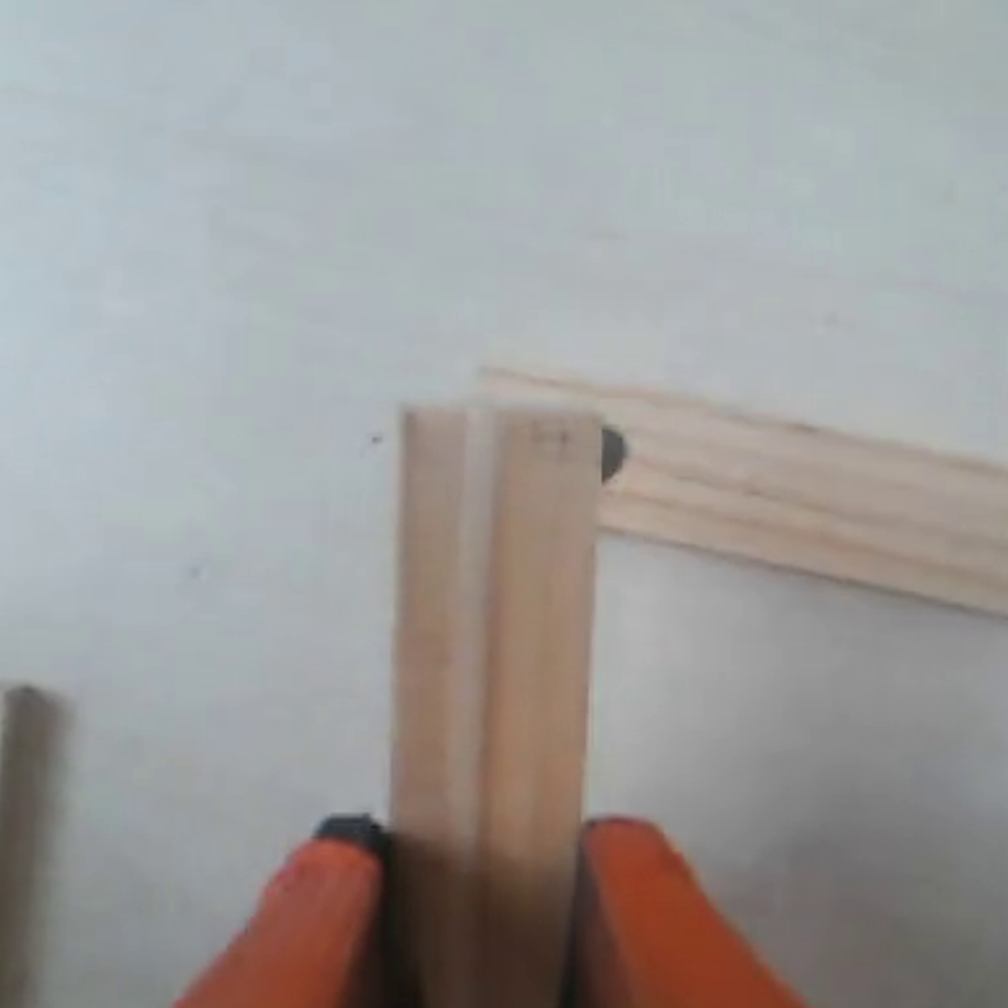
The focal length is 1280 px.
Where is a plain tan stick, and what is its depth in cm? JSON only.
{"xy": [501, 488], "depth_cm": 9.9}
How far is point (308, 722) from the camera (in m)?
0.163
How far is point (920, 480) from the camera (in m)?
0.155
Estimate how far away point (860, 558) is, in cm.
15.6
